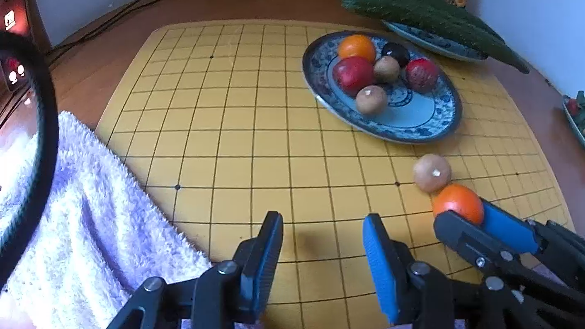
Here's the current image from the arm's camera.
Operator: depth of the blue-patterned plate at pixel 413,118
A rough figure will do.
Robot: 202 mm.
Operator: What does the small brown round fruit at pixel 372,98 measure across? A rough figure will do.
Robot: 23 mm.
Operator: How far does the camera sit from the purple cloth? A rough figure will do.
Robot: 104 mm.
